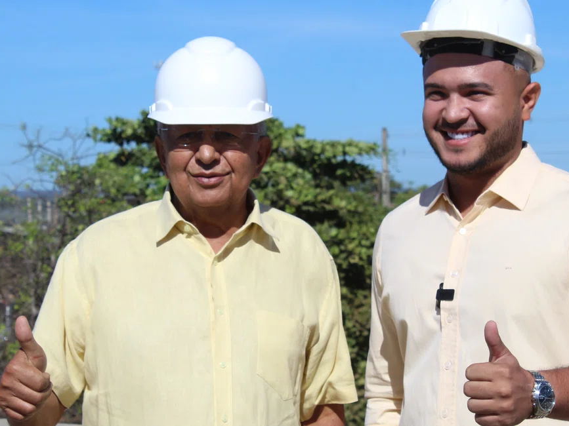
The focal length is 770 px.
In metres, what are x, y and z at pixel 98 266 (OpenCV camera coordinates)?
(-0.63, 0.18, 2.61)

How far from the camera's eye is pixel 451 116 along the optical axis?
2.41 metres

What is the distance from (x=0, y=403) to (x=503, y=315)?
1.50 m

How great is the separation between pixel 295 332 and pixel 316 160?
512 centimetres

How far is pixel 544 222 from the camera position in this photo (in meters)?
2.33

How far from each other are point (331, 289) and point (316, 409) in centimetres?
45

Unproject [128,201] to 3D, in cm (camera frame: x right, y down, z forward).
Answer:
(-135, -10, 670)

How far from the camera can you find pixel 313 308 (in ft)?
8.93

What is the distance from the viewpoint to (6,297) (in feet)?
22.4

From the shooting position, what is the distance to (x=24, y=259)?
6.36m

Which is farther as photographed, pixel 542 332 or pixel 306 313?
pixel 306 313

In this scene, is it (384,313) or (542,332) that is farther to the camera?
(384,313)

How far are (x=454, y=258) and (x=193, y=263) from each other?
868 millimetres

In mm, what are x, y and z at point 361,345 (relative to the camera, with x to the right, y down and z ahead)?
(690, 1183, 6855)

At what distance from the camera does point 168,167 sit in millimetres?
2709

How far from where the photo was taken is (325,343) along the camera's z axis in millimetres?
2765

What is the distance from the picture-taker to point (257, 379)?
2.51 meters

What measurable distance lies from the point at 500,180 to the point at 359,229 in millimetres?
4462

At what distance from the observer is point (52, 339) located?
2.52 metres

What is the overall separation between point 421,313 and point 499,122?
2.15 feet
